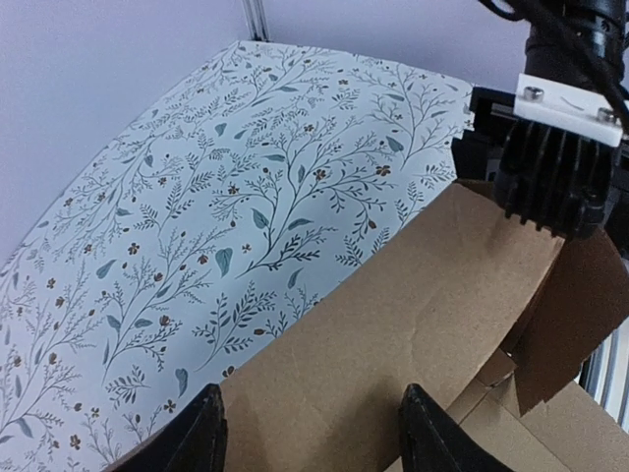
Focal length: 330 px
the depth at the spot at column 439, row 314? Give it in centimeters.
10.9
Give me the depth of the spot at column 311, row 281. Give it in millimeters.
319
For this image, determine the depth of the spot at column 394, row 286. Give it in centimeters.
12.0
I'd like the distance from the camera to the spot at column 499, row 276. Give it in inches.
4.4
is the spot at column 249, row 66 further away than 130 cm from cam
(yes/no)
no
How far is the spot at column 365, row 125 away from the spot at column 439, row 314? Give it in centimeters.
37.3
